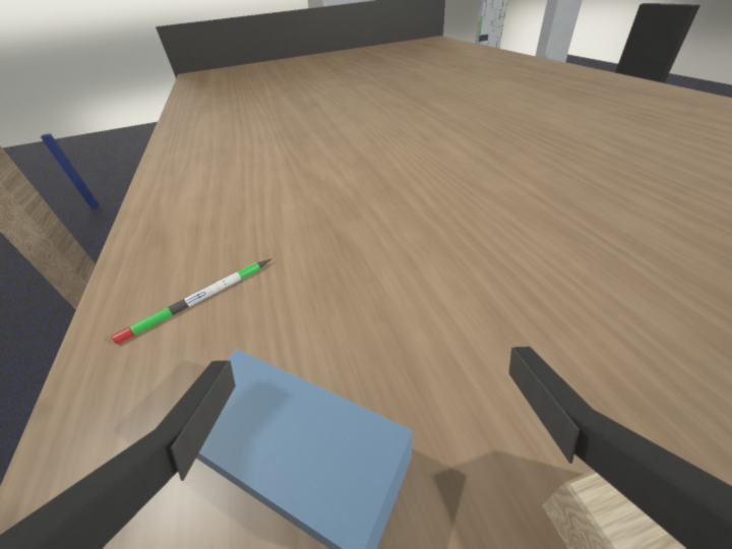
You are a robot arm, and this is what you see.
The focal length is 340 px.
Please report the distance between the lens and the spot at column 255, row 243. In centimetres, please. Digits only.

35.7

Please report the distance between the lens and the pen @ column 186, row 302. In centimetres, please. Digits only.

28.8

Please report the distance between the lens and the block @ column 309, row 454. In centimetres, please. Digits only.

16.1

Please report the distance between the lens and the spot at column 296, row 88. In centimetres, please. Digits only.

84.9

